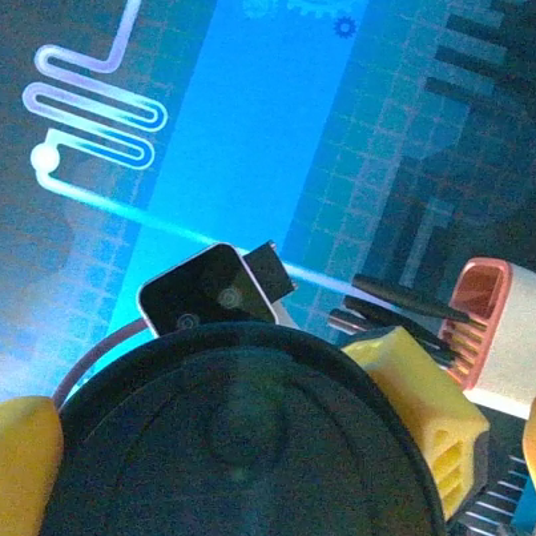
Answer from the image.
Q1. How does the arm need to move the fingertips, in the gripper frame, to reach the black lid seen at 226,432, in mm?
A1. left 13 mm; down 8 mm; forward 5 mm

